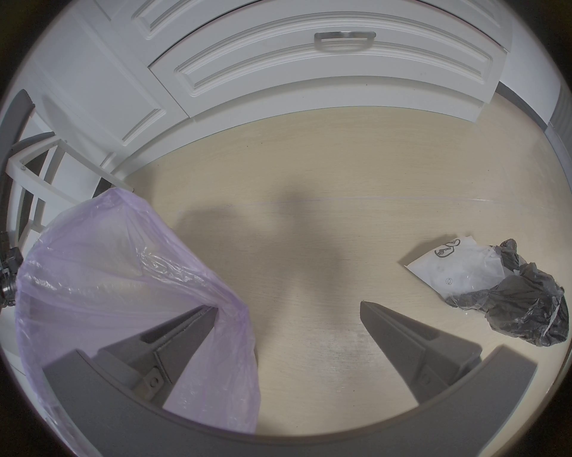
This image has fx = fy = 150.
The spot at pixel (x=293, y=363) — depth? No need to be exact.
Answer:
17 cm.
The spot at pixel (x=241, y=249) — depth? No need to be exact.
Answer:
25 cm.
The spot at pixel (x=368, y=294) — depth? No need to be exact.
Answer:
18 cm.
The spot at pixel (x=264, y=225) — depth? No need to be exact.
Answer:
25 cm.
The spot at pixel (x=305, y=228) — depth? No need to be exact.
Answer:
23 cm.
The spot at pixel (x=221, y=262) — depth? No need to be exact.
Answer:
25 cm.
